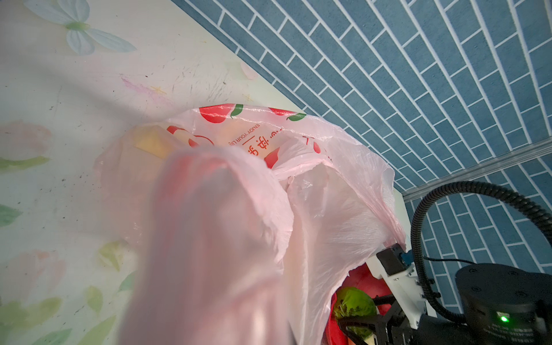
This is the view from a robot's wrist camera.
what is distance of point (432,210) to the camera Answer: Point (432,210) sits 82.7cm from the camera.
depth of point (131,262) Answer: Point (131,262) sits 21.9cm from the camera.
Tell me the distance from the camera to point (137,211). Answer: The distance from the camera to point (137,211) is 24.0cm.
As seen in the photo, which lies farther from the camera: point (477,41) or point (80,19)? Answer: In terms of distance to the camera, between point (477,41) and point (80,19) the larger belongs to point (477,41).
How far is point (477,41) to point (80,19)? Answer: The real-world distance between point (477,41) and point (80,19) is approximately 78.1cm.
How far is point (331,117) from me, looking through this camera? Answer: From the lens, point (331,117) is about 64.5cm away.
I'm wondering how far point (331,117) is from point (424,67). Answer: Point (424,67) and point (331,117) sit about 25.4cm from each other.
